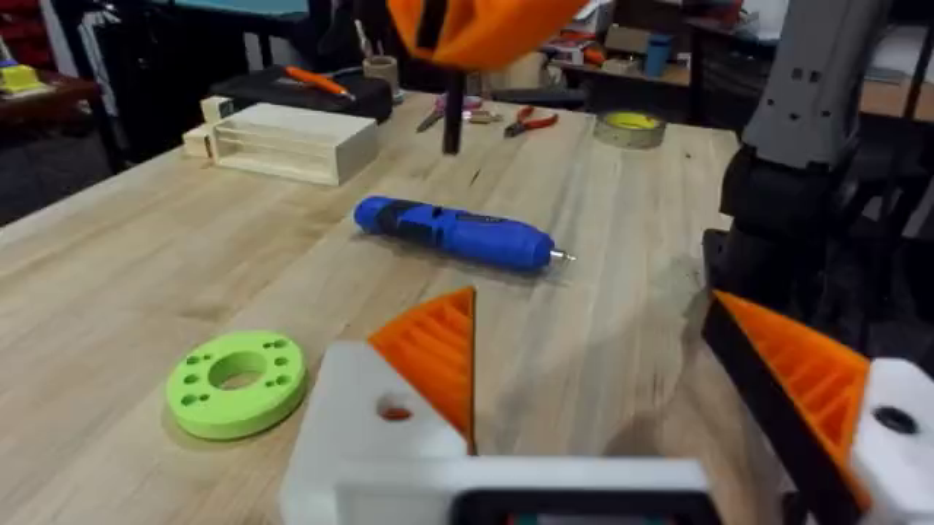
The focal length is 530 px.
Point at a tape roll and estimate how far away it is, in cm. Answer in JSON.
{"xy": [628, 129], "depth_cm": 79.2}
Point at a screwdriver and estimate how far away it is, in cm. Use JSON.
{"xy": [498, 241], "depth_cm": 48.6}
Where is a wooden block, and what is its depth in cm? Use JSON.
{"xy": [313, 146], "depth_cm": 64.5}
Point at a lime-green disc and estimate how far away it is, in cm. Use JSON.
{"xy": [225, 409], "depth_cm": 33.3}
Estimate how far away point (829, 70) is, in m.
0.353
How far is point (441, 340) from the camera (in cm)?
16.9
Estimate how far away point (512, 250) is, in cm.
48.2
